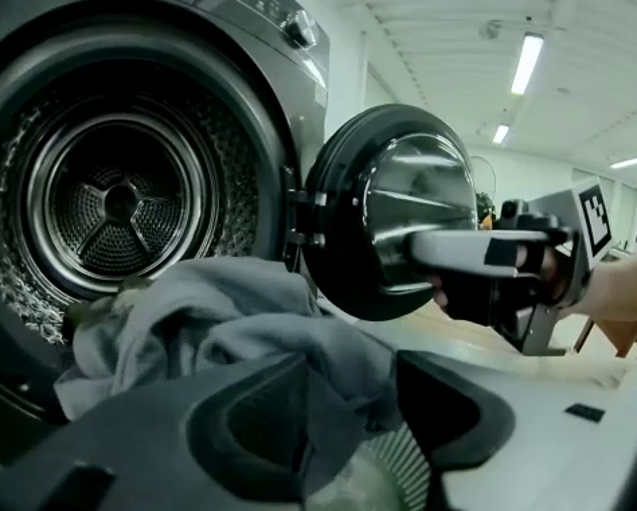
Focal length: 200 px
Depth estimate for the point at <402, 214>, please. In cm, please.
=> Depth: 30.8 cm.
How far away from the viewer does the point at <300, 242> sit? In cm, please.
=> 32.6 cm from the camera.
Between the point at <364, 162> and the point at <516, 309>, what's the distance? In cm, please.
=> I get 27.8 cm.
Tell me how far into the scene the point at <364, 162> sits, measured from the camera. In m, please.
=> Roughly 0.294 m from the viewpoint.
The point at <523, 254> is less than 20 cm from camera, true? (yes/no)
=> Yes.
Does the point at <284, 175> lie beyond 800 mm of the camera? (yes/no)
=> No.
